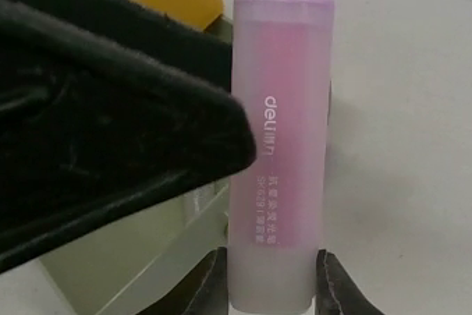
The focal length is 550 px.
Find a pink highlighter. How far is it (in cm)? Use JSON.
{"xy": [284, 9], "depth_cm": 12.2}
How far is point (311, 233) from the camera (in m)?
0.14
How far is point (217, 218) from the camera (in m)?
0.34
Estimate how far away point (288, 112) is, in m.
0.13
